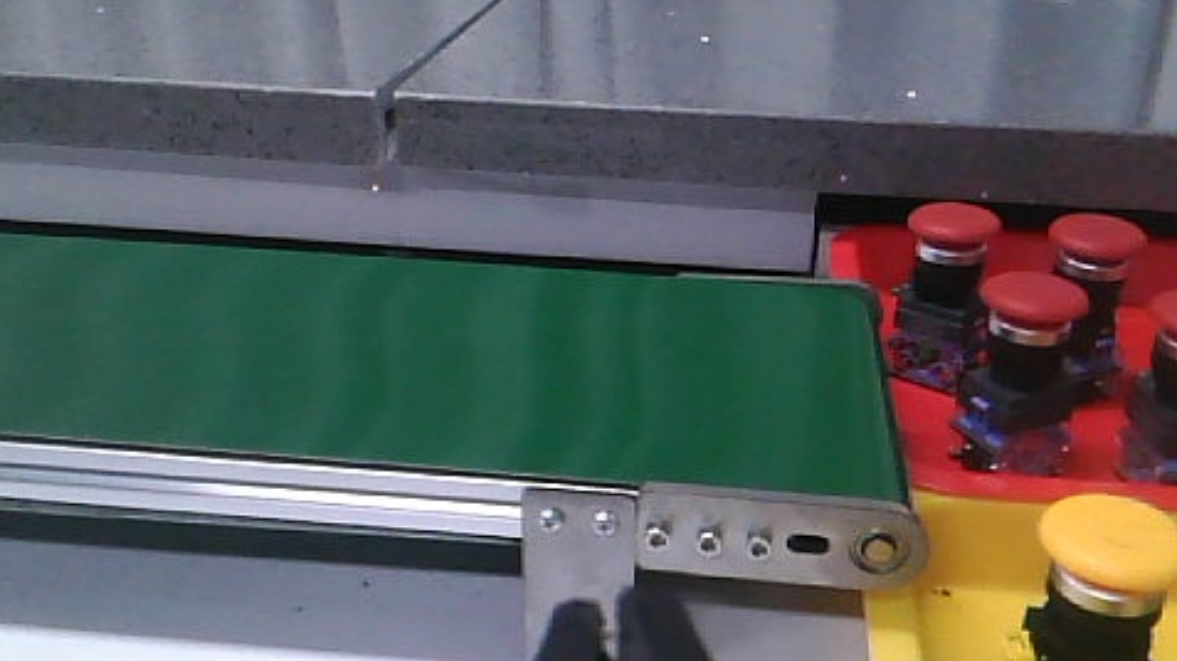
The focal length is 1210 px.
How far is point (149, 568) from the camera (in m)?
0.422
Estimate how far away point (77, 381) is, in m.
0.393
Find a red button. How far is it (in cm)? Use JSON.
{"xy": [1027, 299], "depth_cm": 44.3}
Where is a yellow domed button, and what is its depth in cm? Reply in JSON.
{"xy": [1111, 541], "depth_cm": 31.1}
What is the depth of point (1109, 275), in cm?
49.4
